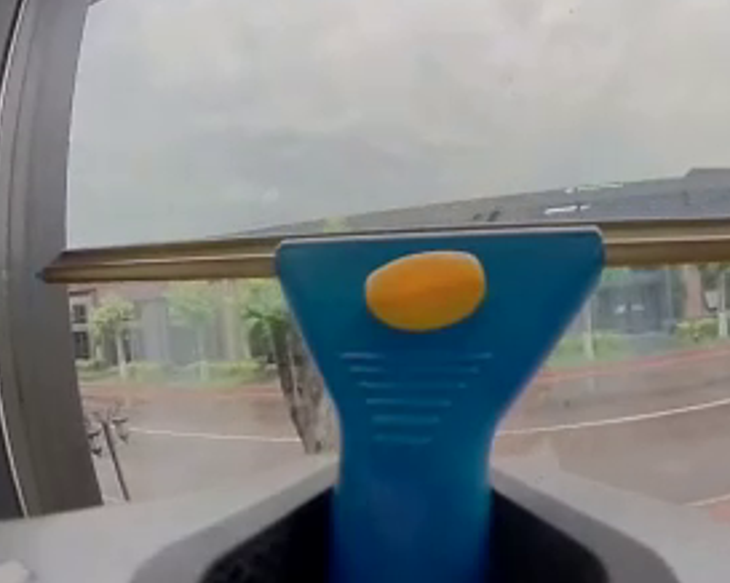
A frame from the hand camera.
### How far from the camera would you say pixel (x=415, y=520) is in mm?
76

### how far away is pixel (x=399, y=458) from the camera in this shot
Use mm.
81

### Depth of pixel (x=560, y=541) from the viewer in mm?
61

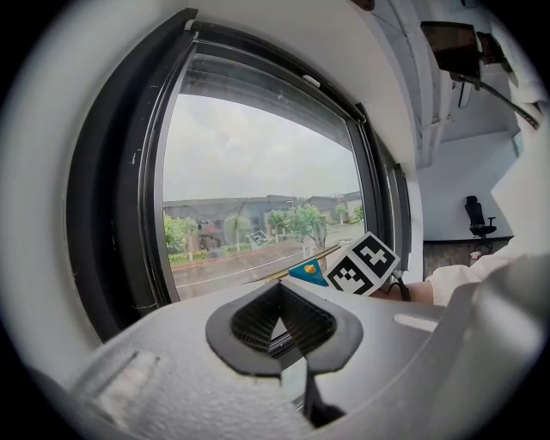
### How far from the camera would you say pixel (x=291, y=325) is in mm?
84

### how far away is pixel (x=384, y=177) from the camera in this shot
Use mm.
522

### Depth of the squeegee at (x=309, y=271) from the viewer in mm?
306

